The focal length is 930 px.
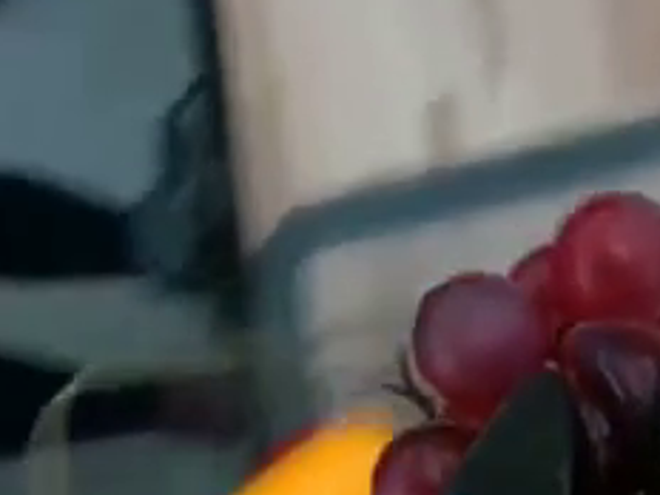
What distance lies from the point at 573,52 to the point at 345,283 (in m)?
0.146

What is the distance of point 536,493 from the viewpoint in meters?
0.071

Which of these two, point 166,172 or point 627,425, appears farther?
point 166,172

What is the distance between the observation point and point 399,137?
1.404ft

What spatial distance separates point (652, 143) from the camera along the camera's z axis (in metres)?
0.371

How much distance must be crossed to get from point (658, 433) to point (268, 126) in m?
0.392

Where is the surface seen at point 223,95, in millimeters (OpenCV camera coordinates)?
(-50, -75, 470)

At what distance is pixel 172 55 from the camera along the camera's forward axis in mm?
1469

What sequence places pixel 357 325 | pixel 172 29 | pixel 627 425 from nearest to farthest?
pixel 627 425, pixel 357 325, pixel 172 29

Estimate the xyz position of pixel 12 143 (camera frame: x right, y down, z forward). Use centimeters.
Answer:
(-50.1, -16.7, 159.0)

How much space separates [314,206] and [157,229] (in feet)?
0.240

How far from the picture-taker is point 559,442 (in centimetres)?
7.9

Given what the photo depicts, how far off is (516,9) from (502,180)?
0.080 m

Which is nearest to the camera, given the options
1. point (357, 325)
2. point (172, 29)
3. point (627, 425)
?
point (627, 425)

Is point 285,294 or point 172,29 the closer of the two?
point 285,294

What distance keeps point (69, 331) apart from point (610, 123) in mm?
1186

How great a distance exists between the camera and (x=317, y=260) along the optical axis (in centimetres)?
43.7

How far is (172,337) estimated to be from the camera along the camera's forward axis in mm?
435

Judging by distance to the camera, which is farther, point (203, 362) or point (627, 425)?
point (203, 362)

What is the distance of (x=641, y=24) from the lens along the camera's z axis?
1.254 ft

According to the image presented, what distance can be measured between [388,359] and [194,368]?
9.4 cm

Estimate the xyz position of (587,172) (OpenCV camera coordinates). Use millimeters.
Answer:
(110, -32, 382)

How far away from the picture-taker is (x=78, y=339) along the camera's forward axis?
143.3 centimetres
